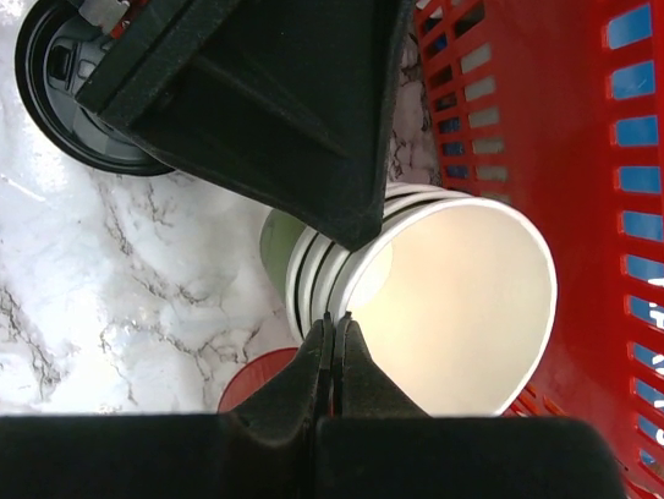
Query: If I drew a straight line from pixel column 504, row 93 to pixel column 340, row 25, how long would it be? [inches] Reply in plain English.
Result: The distance of pixel column 504, row 93 from pixel column 340, row 25 is about 5.9 in.
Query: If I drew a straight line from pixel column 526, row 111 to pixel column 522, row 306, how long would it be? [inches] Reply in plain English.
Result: The distance of pixel column 526, row 111 from pixel column 522, row 306 is about 3.5 in.
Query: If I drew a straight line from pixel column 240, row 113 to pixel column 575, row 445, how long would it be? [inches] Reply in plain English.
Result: The distance of pixel column 240, row 113 from pixel column 575, row 445 is about 3.9 in.
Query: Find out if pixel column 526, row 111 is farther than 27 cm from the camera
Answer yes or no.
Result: no
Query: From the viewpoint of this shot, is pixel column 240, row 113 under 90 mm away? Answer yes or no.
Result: no
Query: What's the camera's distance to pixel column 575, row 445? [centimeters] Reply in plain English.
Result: Pixel column 575, row 445 lies at roughly 3.1 cm from the camera.
